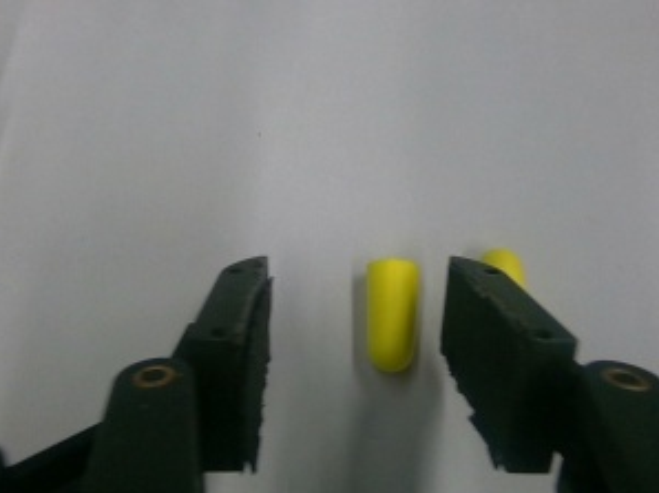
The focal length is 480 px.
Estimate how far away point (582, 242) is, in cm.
12.7
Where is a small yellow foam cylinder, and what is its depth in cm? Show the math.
Position in the image: (392, 273)
Edge pixels: (393, 259), (393, 370)
Span in pixels = 370 − 259 = 111 px
Actual span ≈ 2.5 cm
Distance = focal length × actual span / span in pixels = 480 × 2.5 / 111 = 10.8 cm
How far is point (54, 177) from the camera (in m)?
0.12
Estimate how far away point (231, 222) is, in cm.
12.3
